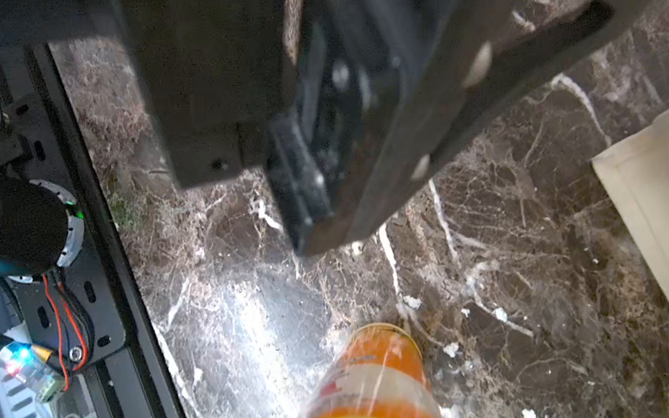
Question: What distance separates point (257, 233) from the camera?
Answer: ~11.3in

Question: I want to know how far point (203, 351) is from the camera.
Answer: ~10.9in

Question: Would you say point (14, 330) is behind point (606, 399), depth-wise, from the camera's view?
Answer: yes

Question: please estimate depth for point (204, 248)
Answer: ~11.5in

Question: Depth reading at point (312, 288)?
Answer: ~10.8in

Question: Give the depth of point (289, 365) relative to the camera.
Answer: ~10.5in

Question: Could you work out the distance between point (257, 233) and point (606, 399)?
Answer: ~10.0in

